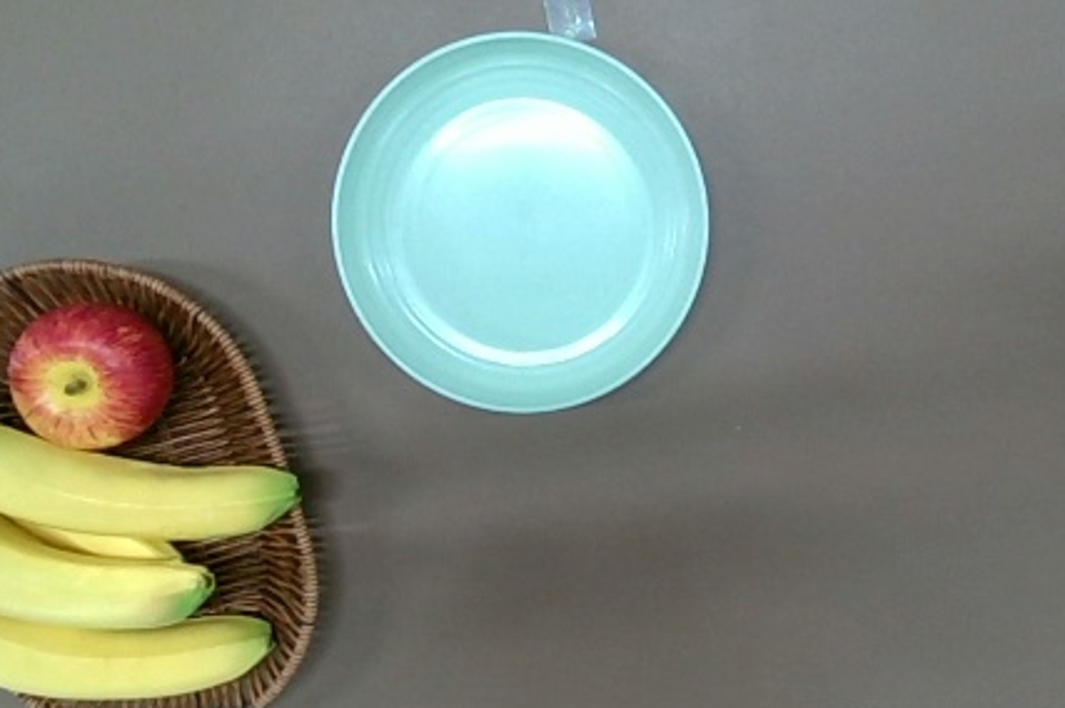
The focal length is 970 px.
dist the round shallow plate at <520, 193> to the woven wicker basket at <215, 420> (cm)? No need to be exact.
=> Looks like 21 cm.
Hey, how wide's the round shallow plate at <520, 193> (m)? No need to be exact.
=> Around 0.20 m, I'd say.
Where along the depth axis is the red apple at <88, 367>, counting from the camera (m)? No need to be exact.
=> Depth: 0.48 m.
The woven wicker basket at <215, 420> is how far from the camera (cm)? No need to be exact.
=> 54 cm, roughly.
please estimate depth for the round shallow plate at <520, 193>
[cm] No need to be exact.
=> 52 cm or so.
